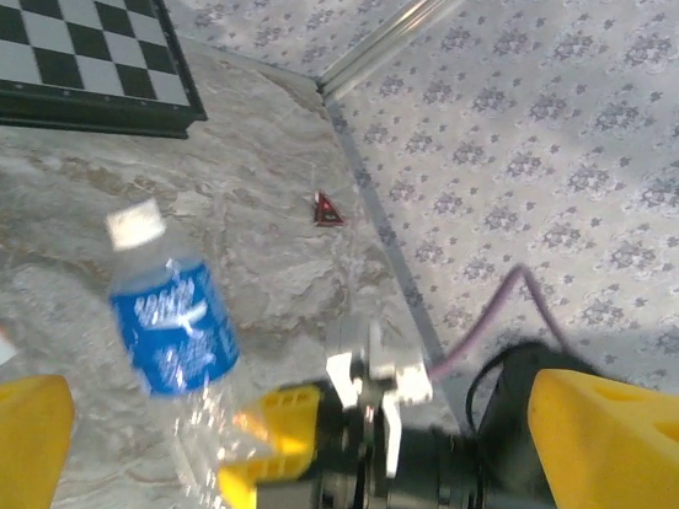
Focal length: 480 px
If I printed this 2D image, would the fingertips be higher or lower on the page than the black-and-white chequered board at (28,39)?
Lower.

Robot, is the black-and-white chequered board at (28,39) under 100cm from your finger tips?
Yes.

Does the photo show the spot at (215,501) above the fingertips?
No.

